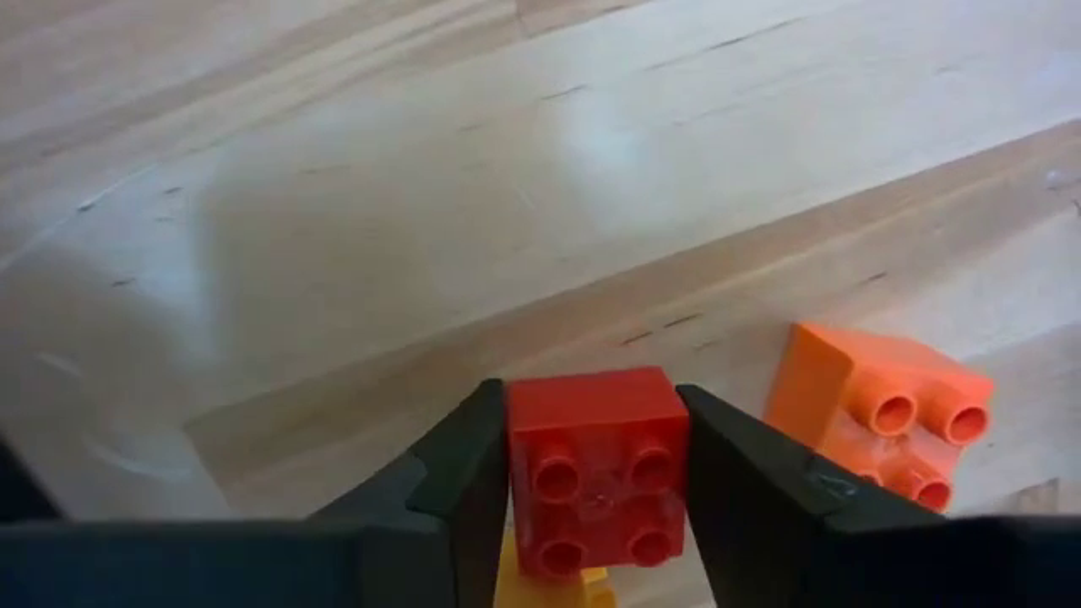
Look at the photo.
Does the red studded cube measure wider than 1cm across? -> yes
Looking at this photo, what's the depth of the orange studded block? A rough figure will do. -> Around 10cm.
